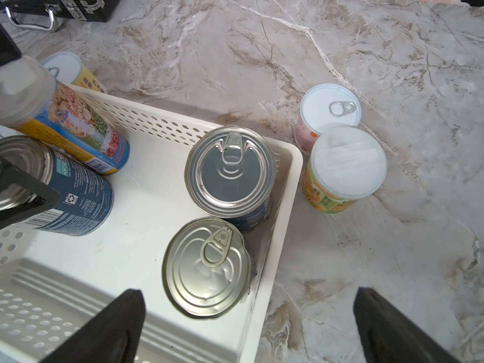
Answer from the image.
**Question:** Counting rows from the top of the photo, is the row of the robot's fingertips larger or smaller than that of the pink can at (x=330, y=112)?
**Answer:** Larger

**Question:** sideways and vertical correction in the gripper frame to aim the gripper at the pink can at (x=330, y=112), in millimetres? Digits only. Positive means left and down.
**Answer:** -98, -24

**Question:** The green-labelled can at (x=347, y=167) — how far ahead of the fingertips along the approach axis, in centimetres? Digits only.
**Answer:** 14.5

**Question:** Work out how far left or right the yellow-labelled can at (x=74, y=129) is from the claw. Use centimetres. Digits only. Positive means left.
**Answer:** 20.2

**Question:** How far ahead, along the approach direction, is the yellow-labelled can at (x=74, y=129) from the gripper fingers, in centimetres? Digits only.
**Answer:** 18.4

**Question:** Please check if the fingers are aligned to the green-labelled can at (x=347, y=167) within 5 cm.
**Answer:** No

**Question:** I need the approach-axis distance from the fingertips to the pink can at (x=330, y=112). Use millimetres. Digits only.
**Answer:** 223

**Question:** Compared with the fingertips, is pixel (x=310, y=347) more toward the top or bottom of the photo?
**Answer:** Bottom

